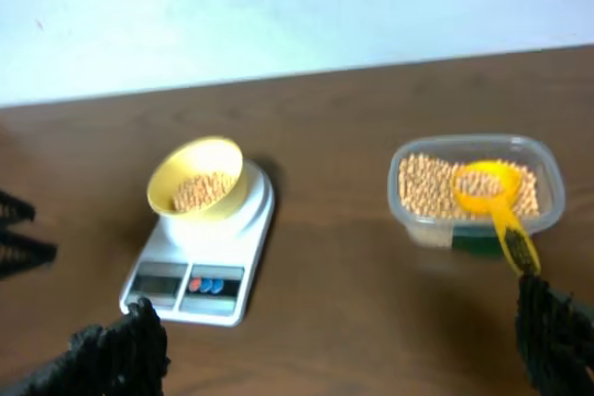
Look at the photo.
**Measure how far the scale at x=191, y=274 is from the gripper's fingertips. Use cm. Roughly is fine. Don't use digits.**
thirty-five centimetres

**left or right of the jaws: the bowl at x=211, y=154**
left

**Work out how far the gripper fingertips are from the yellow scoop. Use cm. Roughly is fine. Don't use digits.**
twenty-eight centimetres

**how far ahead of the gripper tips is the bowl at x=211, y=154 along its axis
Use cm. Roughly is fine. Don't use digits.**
thirty-seven centimetres

